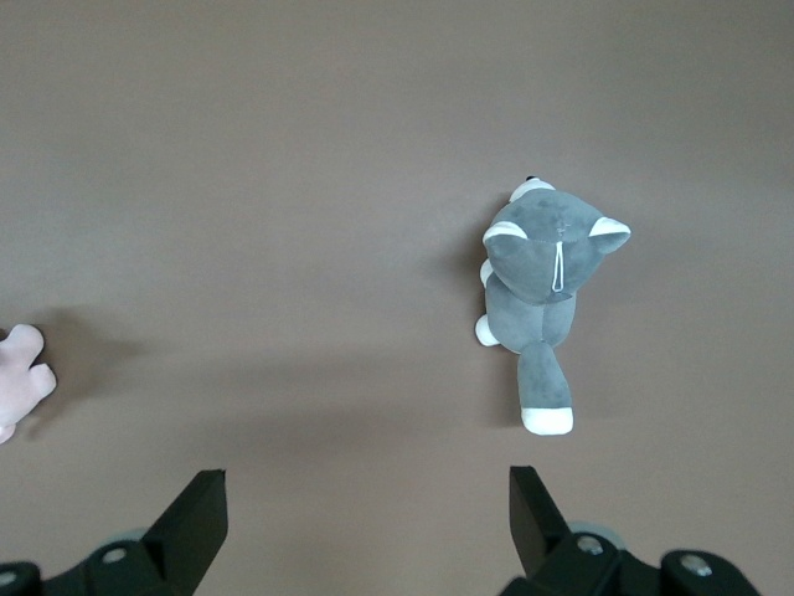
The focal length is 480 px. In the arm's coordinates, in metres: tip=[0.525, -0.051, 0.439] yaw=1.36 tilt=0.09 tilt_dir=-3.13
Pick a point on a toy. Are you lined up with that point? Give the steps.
Toy: pixel (550, 239)
Where the gripper would land: (395, 337)
Offset right in the image ≈ 0.149 m
Offset up in the image ≈ 0.107 m
Image right, in the arm's axes = (cos(yaw), sin(yaw)) = (cos(1.36), sin(1.36)) = (0.209, 0.978)
Image up, in the arm's axes = (-sin(yaw), cos(yaw)) = (-0.978, 0.209)
Move = offset right × image right + offset up × image up = 0.149 × (0.209, 0.978) + 0.107 × (-0.978, 0.209) = (-0.074, 0.168) m
New position = tip + move = (0.525, -0.051) + (-0.074, 0.168) = (0.451, 0.117) m
Length of the move = √((-0.074)² + 0.168²) = 0.184 m
Lined up (within 0.02 m)? 0.184 ≥ 0.02, so no
